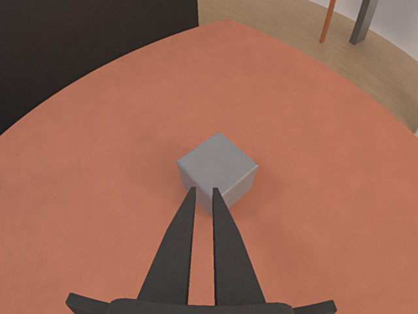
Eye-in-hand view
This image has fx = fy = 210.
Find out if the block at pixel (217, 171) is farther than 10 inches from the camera No.
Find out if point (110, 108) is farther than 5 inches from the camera Yes.
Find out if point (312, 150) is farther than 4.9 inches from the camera Yes.
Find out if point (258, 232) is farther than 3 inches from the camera Yes.
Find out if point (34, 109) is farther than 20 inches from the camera No.
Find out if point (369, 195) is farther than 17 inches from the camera No.
